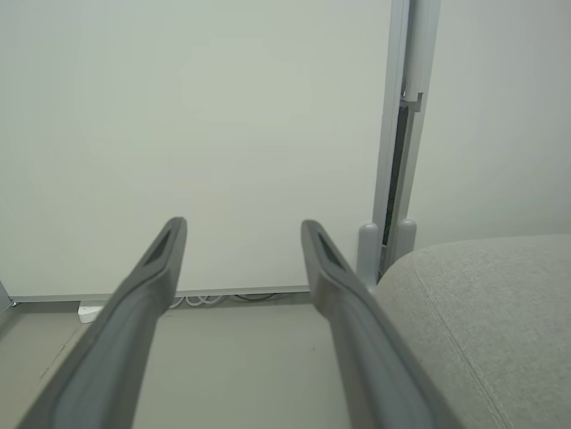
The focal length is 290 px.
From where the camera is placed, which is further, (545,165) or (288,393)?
(545,165)

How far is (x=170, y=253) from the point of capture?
8.6 centimetres

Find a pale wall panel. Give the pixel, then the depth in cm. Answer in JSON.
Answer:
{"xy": [166, 119], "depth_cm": 52.0}

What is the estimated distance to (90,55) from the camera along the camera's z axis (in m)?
0.459

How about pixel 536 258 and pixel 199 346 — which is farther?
pixel 199 346

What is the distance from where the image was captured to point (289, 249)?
67.5 centimetres

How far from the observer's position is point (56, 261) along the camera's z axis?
637 mm

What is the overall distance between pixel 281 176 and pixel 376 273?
0.340m

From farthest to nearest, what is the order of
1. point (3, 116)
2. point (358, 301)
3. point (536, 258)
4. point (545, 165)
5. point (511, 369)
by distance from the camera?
point (545, 165) > point (3, 116) > point (536, 258) > point (511, 369) > point (358, 301)

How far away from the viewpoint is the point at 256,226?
64.1cm

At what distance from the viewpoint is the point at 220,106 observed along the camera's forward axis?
1.709ft

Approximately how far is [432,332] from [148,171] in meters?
0.535

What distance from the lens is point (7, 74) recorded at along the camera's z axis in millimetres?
453

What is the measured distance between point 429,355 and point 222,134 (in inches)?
18.12

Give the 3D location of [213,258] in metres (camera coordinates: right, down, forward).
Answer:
(-0.170, 0.105, 0.670)

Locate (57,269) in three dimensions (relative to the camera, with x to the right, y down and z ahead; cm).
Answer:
(-56.5, 13.8, 64.7)

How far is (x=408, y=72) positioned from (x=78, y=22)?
57.7cm

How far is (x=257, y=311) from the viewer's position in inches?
29.80
